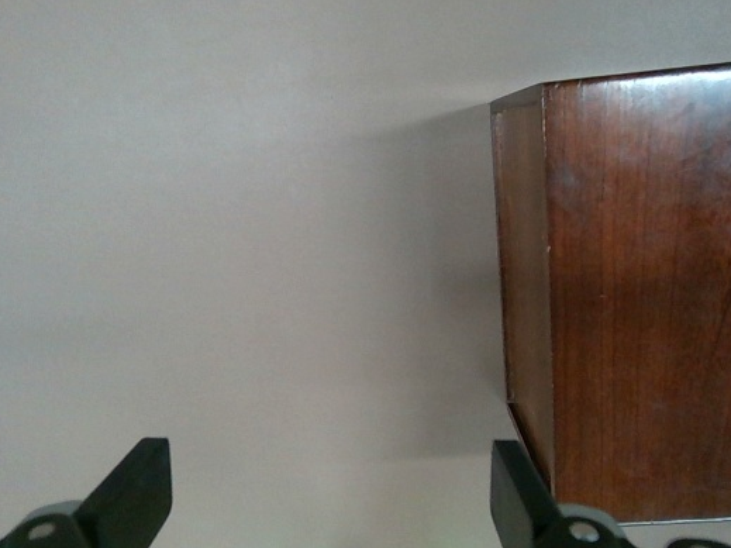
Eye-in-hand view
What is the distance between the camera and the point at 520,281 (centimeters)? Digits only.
50.2
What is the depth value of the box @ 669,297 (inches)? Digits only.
15.3
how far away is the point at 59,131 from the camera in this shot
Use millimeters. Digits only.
599
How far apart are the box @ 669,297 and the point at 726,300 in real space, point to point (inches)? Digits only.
1.6
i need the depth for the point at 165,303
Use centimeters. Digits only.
64.0
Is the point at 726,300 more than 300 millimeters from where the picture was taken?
yes
